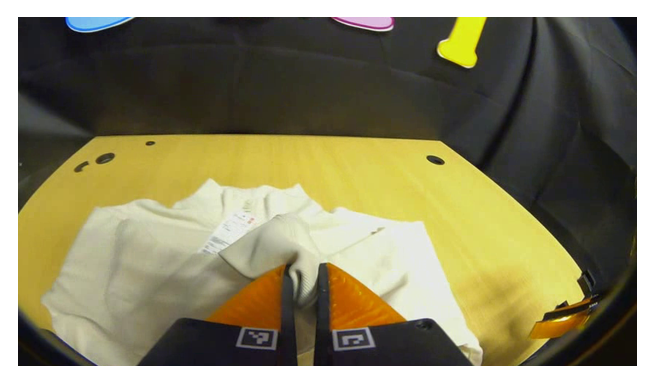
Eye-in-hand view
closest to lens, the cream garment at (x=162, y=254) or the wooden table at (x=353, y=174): the cream garment
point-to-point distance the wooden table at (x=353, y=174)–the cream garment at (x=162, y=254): 36.3 cm
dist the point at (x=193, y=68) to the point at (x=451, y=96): 65.2 cm
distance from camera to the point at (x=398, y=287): 25.3 cm
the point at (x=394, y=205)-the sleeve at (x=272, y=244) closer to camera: the sleeve at (x=272, y=244)
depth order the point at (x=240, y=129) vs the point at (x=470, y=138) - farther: the point at (x=470, y=138)
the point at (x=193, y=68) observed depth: 34.9 cm
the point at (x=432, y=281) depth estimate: 26.6 cm
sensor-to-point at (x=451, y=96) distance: 54.3 cm
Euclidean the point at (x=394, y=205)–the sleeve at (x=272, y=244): 28.6 cm
